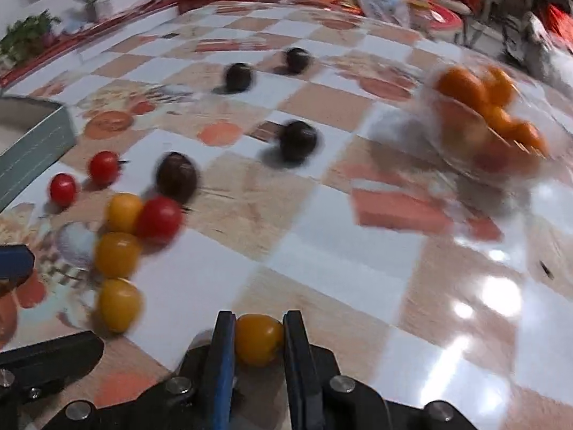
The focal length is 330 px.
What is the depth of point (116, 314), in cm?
12.5
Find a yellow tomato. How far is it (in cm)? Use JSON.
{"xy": [259, 338], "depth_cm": 11.2}
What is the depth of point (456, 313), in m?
0.13
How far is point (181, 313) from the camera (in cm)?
13.7
